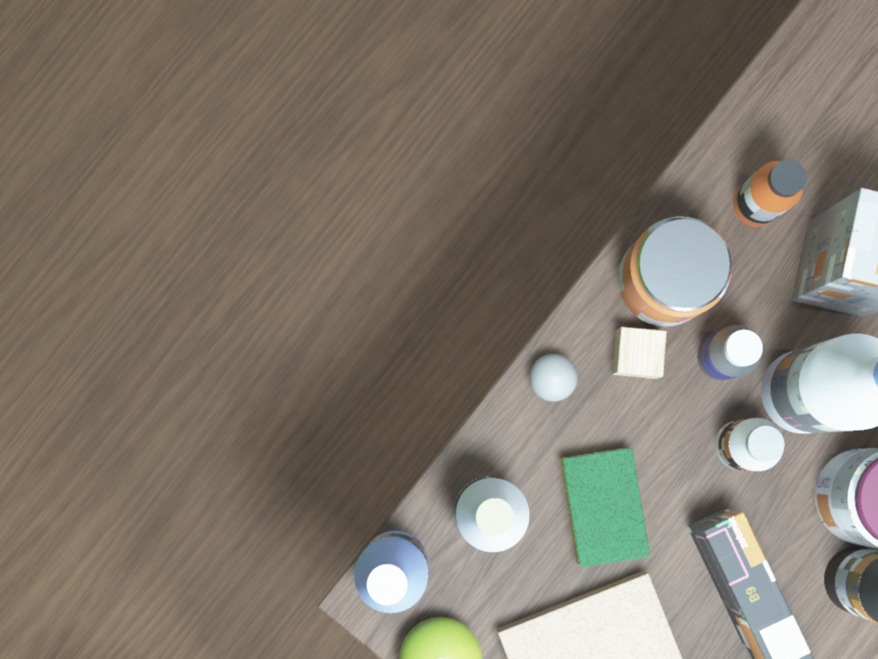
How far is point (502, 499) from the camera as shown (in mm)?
1240

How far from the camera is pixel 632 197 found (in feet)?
6.918

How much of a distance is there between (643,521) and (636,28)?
0.955m

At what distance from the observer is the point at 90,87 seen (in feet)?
6.957

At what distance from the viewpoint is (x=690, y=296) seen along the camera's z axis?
51.33 inches

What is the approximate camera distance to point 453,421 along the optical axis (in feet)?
6.834

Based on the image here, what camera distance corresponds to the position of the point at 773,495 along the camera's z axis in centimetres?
140.9

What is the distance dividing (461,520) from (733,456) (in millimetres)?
246

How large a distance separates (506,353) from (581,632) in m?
0.764

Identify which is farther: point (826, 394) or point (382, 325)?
point (382, 325)

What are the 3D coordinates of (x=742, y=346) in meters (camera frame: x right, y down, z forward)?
(0.257, 0.014, 1.312)

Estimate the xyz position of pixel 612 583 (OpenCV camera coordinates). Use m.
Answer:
(0.156, 0.228, 1.400)

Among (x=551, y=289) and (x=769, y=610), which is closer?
(x=769, y=610)

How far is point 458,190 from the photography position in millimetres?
2109

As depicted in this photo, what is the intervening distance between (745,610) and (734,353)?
0.217 metres

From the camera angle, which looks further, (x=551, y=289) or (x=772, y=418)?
(x=551, y=289)

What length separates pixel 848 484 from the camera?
4.252 feet

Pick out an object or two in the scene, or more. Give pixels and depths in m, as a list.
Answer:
- block [639, 353]: 1.379 m
